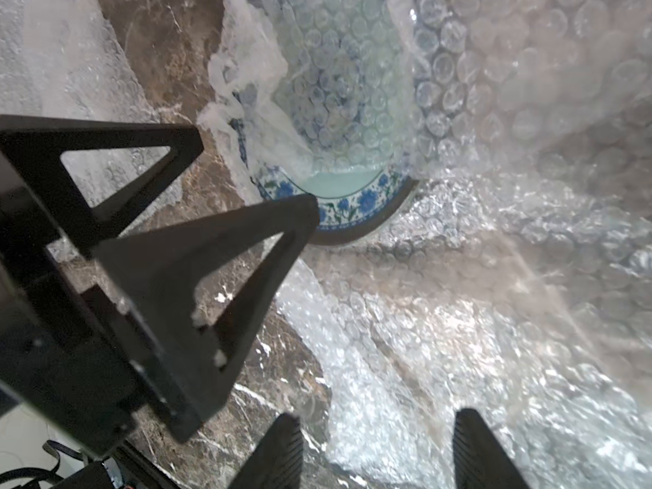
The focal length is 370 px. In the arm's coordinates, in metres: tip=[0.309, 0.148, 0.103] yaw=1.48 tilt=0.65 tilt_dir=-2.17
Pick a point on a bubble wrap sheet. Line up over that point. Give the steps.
Bubble wrap sheet: pixel (579, 291)
Where the gripper would land: (491, 307)
Error right in the picture: about 0.036 m
Error up in the picture: about 0.014 m
Picture right, in the arm's axes = (cos(yaw), sin(yaw)) = (cos(1.48), sin(1.48)) = (0.091, 0.996)
Picture up, in the arm's axes = (-sin(yaw), cos(yaw)) = (-0.996, 0.091)
Move = error right * picture right + error up * picture up = 0.036 * (0.091, 0.996) + 0.014 * (-0.996, 0.091) = (-0.011, 0.037) m
New position = tip + move = (0.309, 0.148) + (-0.011, 0.037) = (0.298, 0.185) m
Length of the move = sqrt((-0.011)^2 + 0.037^2) = 0.039 m
Lined up already (within 0.02 m)? 0.039 >= 0.02, so no
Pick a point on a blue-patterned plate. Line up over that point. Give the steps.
Blue-patterned plate: pixel (361, 199)
Where the gripper would land: (491, 307)
Error right in the picture: about -0.069 m
Error up in the picture: about 0.043 m
Picture right, in the arm's axes = (cos(yaw), sin(yaw)) = (cos(1.48), sin(1.48)) = (0.091, 0.996)
Picture up, in the arm's axes = (-sin(yaw), cos(yaw)) = (-0.996, 0.091)
Move = error right * picture right + error up * picture up = -0.069 * (0.091, 0.996) + 0.043 * (-0.996, 0.091) = (-0.049, -0.065) m
New position = tip + move = (0.309, 0.148) + (-0.049, -0.065) = (0.260, 0.083) m
Length of the move = sqrt((-0.049)^2 + (-0.065)^2) = 0.081 m
Lined up already (within 0.02 m)? 0.081 >= 0.02, so no
